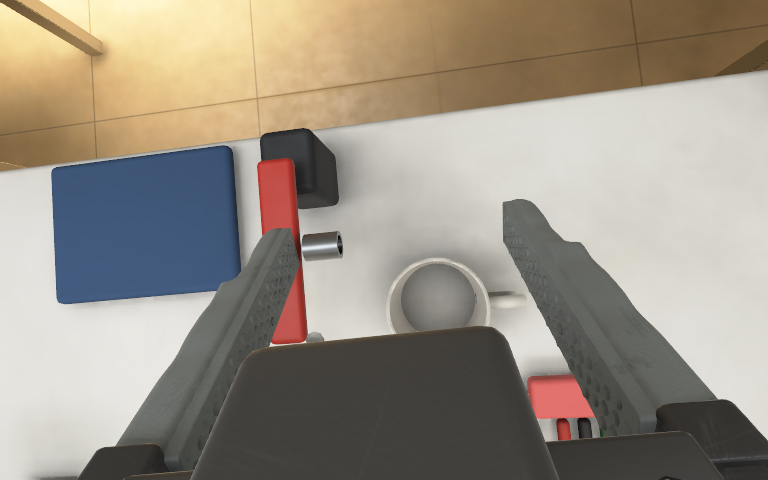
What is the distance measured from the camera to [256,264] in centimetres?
14.1

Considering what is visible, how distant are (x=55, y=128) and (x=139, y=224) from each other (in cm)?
143.8

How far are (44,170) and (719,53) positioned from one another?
165.6 cm

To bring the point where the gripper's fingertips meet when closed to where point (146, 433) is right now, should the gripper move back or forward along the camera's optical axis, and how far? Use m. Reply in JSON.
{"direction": "back", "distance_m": 0.085}

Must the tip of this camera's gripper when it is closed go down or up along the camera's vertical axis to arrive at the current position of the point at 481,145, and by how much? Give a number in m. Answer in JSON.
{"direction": "up", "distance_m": 0.097}

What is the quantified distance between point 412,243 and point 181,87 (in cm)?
136.4

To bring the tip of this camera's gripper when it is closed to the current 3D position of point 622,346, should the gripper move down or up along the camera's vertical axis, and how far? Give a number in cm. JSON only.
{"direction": "down", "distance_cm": 2.4}

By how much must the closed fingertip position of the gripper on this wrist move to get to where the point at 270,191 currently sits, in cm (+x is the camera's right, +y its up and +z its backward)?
(-9.7, 3.7, -18.0)

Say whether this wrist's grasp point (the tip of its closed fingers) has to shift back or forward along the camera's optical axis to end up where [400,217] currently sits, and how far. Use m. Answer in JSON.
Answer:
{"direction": "forward", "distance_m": 0.294}

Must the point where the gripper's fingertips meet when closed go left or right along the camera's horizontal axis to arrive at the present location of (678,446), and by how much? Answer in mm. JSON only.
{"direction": "right", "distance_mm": 33}

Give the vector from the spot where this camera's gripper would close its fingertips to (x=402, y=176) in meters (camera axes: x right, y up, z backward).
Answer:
(0.015, 0.066, -0.296)

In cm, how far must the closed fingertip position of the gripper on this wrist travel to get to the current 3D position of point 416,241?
29.2

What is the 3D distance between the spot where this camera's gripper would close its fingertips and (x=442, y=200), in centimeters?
29.8

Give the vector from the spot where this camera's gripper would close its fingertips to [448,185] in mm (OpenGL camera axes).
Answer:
(63, 55, -290)

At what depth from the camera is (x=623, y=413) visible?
0.079 metres

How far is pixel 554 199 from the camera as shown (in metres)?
0.444

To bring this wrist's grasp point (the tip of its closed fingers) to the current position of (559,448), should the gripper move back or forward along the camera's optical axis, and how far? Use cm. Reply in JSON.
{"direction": "back", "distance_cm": 11.0}

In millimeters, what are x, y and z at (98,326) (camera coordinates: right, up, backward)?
(-330, -100, -500)

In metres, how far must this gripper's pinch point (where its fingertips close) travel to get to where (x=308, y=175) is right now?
0.229

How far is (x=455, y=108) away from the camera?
1.366 meters
